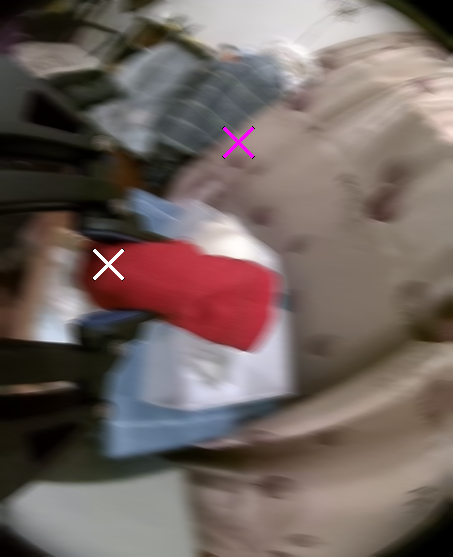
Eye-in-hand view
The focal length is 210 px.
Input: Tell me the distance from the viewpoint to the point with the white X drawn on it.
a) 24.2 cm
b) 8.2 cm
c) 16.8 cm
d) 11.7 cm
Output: b
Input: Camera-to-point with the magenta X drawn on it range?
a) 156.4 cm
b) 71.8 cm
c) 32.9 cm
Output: b
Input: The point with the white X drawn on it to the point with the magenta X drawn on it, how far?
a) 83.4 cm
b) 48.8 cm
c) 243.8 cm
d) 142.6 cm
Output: a
